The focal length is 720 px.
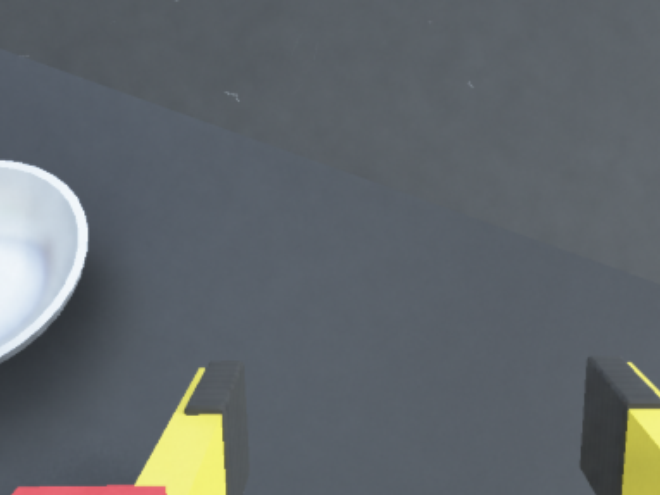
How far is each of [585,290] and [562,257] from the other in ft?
0.049

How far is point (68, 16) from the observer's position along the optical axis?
0.354 meters

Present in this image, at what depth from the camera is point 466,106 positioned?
0.305 meters

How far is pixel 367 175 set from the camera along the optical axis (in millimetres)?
284

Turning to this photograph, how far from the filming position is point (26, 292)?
252mm

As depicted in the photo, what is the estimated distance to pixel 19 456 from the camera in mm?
221

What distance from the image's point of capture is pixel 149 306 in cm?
25.1

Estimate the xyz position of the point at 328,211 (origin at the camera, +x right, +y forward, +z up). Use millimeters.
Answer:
(0, 273, 14)

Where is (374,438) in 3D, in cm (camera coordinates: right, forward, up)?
(1.4, 21.8, -5.8)

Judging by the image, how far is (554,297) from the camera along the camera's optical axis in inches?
9.65

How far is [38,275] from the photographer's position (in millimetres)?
256

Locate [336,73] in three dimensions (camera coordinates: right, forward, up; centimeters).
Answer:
(0.3, 32.1, 7.8)

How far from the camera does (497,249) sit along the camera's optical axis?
258mm
